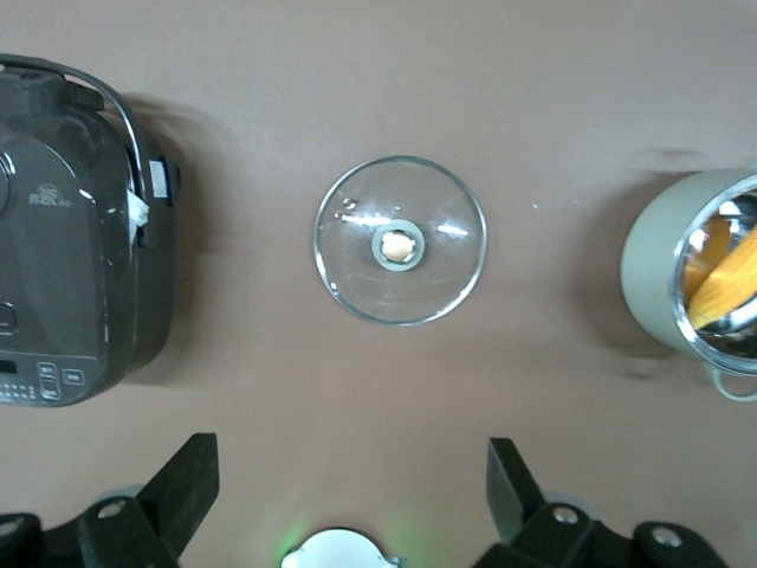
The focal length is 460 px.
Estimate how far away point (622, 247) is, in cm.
64.2
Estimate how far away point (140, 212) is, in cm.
50.2
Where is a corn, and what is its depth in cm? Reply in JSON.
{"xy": [724, 283], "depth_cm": 57.7}
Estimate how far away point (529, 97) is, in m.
0.610
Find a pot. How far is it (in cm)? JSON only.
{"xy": [657, 279], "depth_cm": 54.1}
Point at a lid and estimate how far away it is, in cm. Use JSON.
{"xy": [444, 266], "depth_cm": 65.6}
